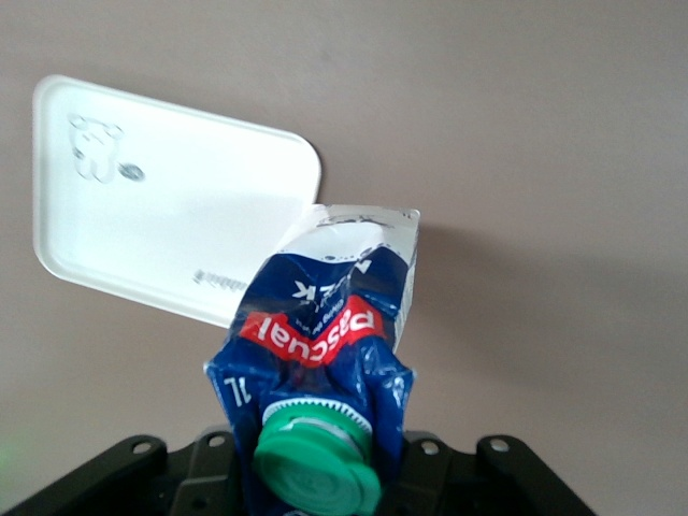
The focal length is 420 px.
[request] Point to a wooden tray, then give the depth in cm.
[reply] I don't see a wooden tray.
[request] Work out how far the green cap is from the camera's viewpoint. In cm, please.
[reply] Somewhere near 10 cm.
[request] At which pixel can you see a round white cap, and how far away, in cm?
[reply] There isn't a round white cap in this view.
